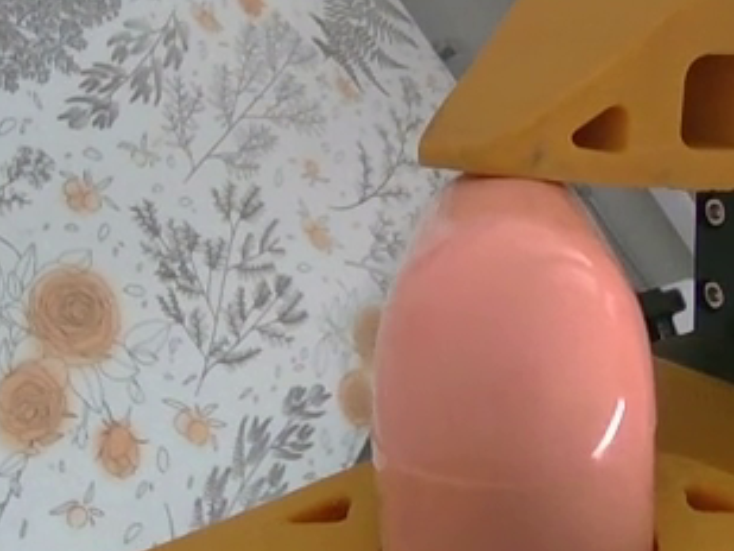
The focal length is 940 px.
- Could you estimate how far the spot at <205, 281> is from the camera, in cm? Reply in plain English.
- The range from the camera to the spot at <205, 281> is 44.8 cm.
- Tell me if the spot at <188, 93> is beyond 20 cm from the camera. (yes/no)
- yes
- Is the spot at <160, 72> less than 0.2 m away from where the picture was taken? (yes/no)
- no
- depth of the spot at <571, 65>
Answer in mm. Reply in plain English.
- In this image, the depth of the spot at <571, 65> is roughly 93 mm.
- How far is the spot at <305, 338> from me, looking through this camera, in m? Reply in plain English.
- Looking through the camera, the spot at <305, 338> is about 0.484 m away.
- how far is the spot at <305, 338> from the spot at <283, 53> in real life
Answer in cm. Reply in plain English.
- Taking depth into account, the spot at <283, 53> and the spot at <305, 338> are 17.7 cm apart.
